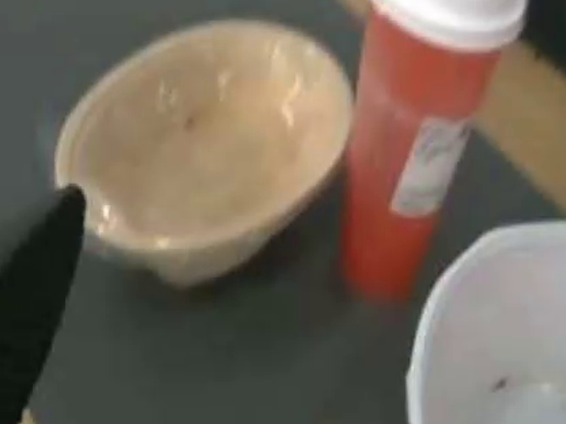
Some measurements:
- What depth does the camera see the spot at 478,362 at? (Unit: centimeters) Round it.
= 41
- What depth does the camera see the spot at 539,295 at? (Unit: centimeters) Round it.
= 40
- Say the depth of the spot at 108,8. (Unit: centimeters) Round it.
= 59
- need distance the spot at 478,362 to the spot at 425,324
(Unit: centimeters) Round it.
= 10
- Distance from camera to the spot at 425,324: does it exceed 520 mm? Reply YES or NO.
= NO.
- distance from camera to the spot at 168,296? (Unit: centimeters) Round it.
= 43
